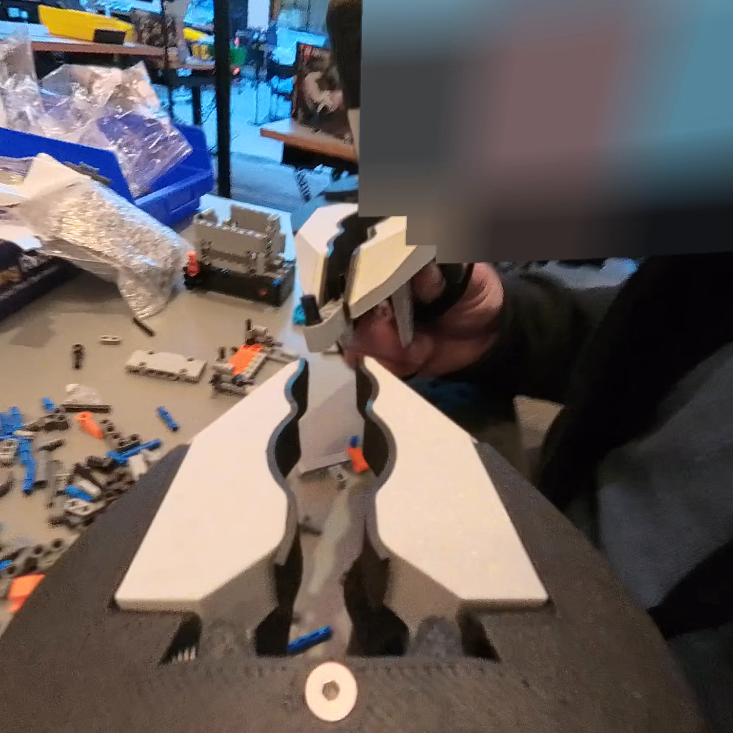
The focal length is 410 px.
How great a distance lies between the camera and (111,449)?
25.1 cm

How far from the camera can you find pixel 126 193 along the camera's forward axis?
0.444m

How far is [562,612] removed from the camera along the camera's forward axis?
0.199ft

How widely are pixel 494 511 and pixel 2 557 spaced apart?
0.769 feet

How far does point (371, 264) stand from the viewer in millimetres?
151

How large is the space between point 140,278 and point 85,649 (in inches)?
15.14

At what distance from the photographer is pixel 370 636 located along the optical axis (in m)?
0.180

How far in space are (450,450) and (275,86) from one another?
19.037ft

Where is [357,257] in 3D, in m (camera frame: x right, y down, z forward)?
(-0.004, -0.037, 0.152)

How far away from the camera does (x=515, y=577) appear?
0.213ft

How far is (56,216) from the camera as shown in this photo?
13.49 inches

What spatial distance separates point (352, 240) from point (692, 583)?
0.718 ft

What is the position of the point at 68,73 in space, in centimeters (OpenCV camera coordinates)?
(-36.8, -35.6, 51.7)

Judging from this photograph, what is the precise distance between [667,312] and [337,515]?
0.220 meters

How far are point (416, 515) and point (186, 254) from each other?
1.424 ft

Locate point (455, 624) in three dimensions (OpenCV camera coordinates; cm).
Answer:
(1.3, 3.8, 5.8)

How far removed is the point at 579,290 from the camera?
366 mm

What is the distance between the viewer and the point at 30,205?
0.335 m
